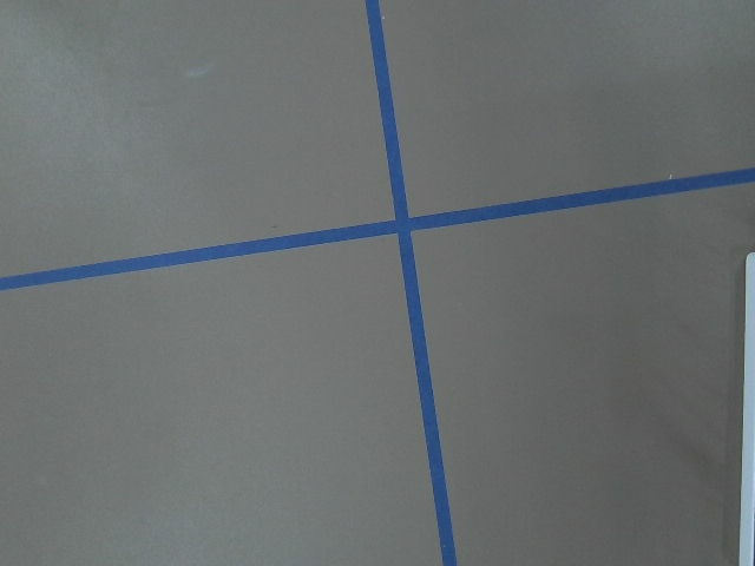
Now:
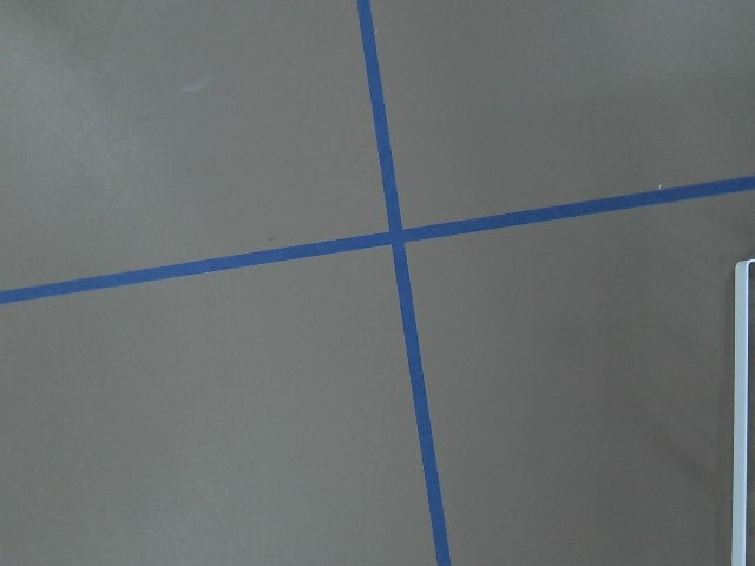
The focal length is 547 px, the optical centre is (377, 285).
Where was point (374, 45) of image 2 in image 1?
[381, 30]
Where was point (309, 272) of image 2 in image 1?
[314, 261]
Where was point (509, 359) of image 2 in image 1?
[516, 349]
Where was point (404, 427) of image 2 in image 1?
[409, 418]
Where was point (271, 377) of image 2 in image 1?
[275, 367]
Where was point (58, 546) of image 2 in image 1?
[57, 537]
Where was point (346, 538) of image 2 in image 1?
[349, 530]
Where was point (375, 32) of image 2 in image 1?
[382, 17]
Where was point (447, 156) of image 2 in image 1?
[455, 143]
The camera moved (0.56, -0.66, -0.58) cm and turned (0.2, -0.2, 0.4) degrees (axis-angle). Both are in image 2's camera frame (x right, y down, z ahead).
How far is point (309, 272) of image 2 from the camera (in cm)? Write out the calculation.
Same point in image 1: (314, 261)
Lens distortion: small
With the camera's turn undone = (314, 261) rotated by (-0.2, 0.2, -0.4) degrees = (316, 263)
Parallax in y = 263 − 272 = -9 px, too small to triangulate
Depth by eye ≈ 42.3 cm
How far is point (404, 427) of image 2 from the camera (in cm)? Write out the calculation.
Same point in image 1: (409, 418)
Lens distortion: small
With the camera's turn undone = (409, 418) rotated by (-0.2, 0.2, -0.4) degrees = (412, 420)
Parallax in x = 412 − 404 = 8 px, too small to triangulate
Depth by eye ≈ 41.4 cm
